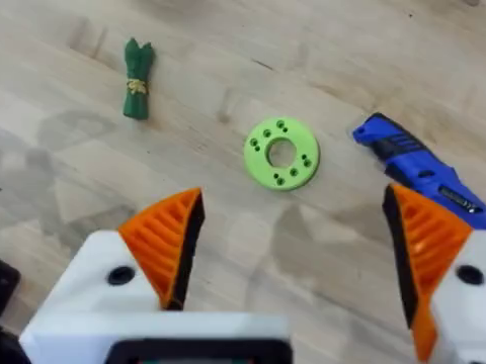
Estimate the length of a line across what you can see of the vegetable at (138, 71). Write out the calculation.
True span ≈ 9.5 cm
Edges: (138, 119), (139, 44)
Apparent span = √((139 − 138)² + (119 − 44)²) = 75 px
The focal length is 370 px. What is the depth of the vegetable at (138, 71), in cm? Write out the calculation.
Depth = focal length × true span ÷ apparent span = 370 × 9.5 ÷ 75 = 46.9 cm
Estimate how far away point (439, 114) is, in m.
0.446
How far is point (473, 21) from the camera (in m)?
0.454
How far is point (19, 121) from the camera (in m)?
0.496
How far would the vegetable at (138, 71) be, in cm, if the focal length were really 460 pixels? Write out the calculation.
Depth = focal length × true span ÷ apparent span = 460 × 9.5 ÷ 75 = 58.3 cm
